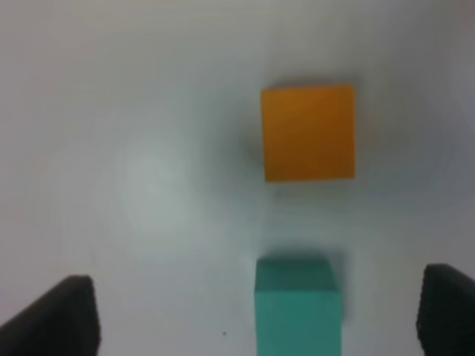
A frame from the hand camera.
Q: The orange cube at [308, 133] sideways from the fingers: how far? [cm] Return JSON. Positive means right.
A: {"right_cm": 3.1}
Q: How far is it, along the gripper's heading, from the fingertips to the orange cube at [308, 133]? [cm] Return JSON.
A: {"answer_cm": 9.0}
